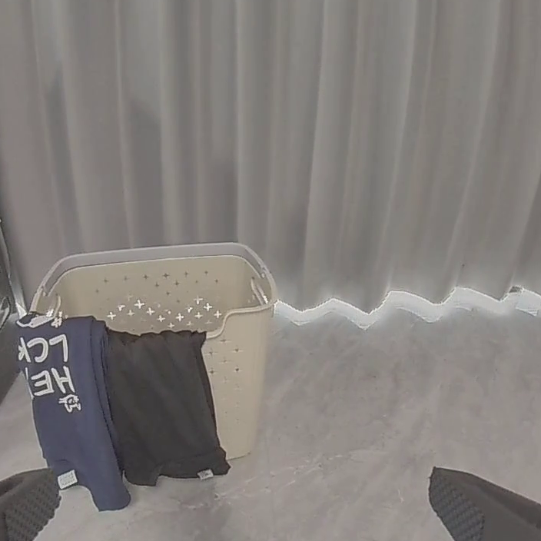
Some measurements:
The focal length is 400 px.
> Could you tell me the width of the black garment at (158,385)? (in metres) Tell me briefly.
Around 0.151 m, I'd say.
